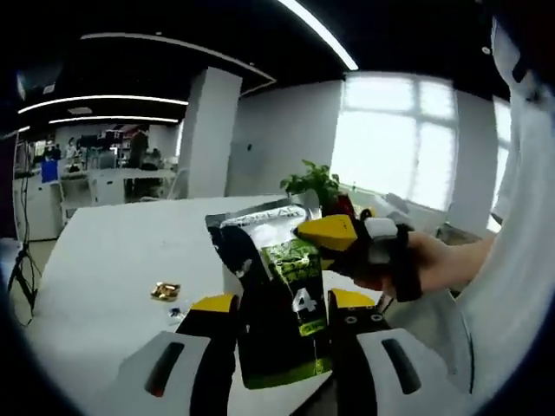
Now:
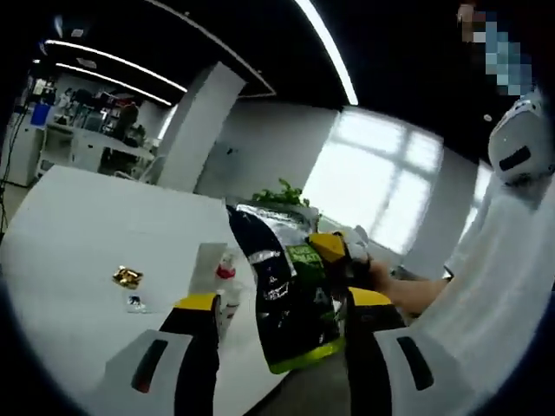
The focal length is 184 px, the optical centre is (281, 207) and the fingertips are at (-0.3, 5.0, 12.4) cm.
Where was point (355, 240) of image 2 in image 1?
[384, 212]
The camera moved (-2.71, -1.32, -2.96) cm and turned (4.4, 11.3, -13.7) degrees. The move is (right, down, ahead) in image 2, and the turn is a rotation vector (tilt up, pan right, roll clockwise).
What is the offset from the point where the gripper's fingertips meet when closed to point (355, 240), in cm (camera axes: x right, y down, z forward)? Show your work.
Match in image 1: (384, 212)
Lens distortion: too large to triangulate
Depth by eye ~ 27.0 cm
Right of the camera ~ 11.7 cm
Down from the camera ~ 5.2 cm
From the fingertips = (right, down, depth) - fingertips = (11.7, 5.2, 27.0) - (-0.3, 5.0, 12.4) = (12.0, 0.2, 14.6) cm
If I closed now, would that point be between the fingertips? no
